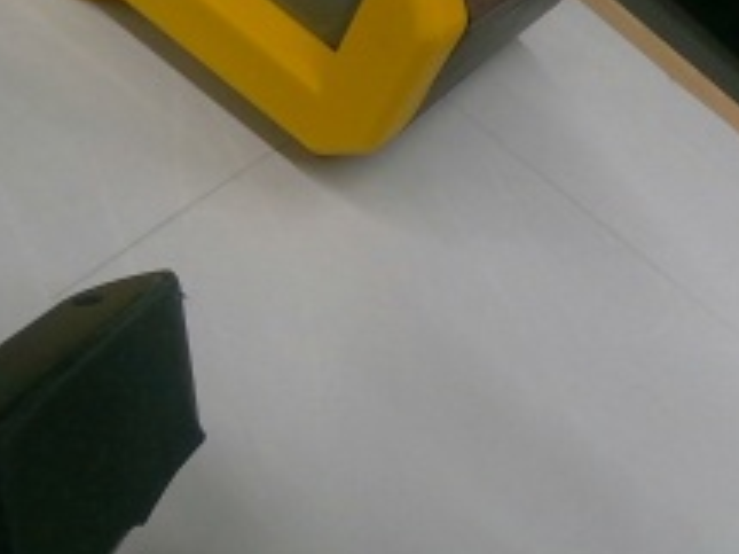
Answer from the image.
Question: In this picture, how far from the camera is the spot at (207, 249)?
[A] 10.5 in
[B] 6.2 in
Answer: [B] 6.2 in

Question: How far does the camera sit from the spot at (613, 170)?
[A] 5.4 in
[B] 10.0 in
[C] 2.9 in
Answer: [B] 10.0 in

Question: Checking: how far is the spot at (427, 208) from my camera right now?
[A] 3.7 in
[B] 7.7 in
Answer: [B] 7.7 in

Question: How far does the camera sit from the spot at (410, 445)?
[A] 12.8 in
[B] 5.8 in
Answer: [B] 5.8 in

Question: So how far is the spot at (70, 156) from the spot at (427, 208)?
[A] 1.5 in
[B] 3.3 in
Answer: [B] 3.3 in

